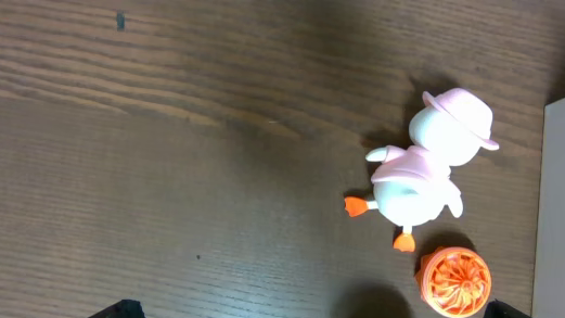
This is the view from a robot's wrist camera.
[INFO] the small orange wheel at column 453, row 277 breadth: 54 mm
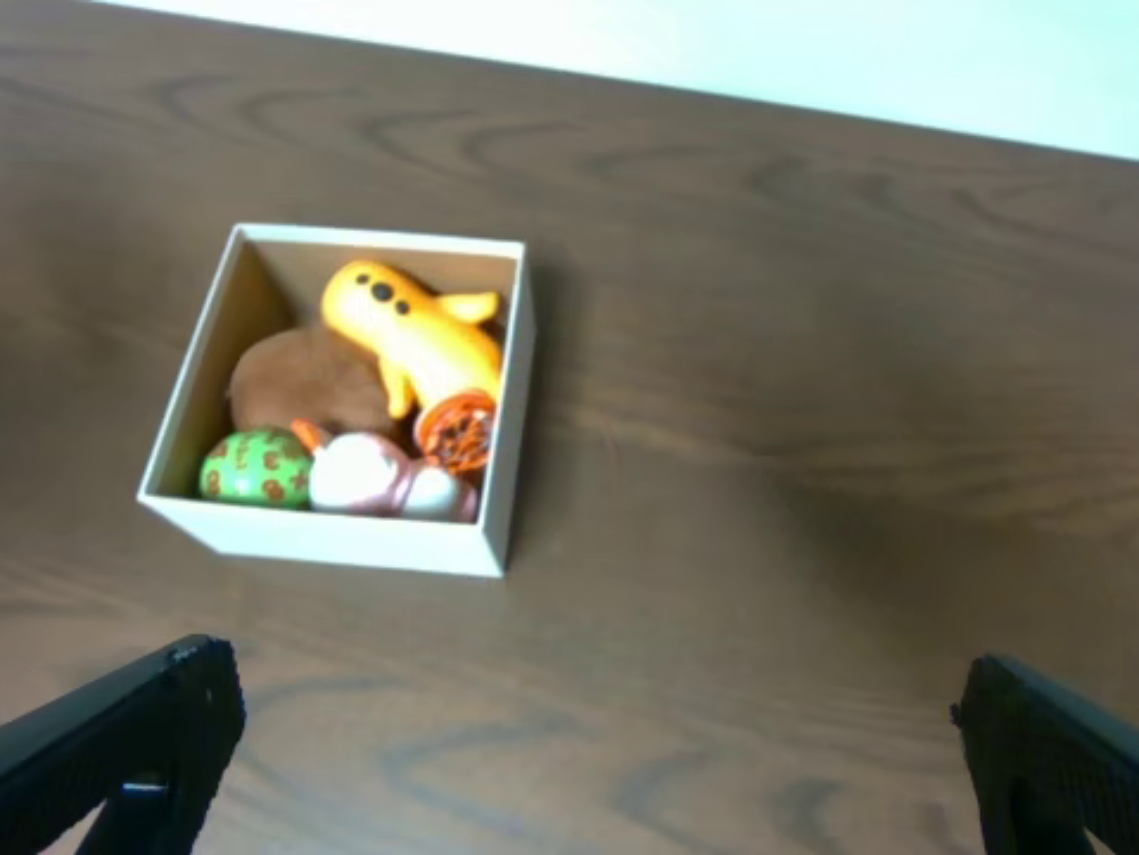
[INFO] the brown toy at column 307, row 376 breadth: 84 mm
